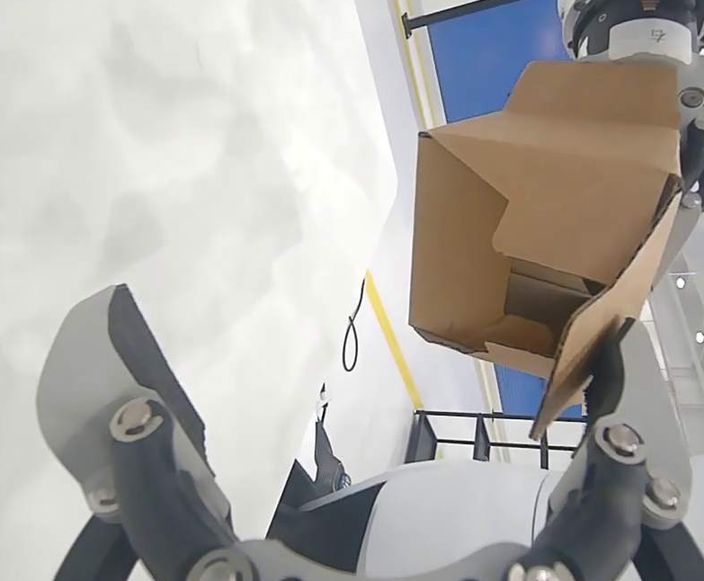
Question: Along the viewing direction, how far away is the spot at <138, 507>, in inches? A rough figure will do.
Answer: Maybe 3 in.

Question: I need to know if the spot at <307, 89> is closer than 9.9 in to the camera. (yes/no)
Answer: no

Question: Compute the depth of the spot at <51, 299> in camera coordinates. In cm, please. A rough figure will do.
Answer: I'd say 20 cm.

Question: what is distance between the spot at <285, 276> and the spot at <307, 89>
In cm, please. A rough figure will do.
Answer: Roughly 19 cm in a straight line.

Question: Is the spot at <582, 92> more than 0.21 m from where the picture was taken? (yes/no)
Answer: no

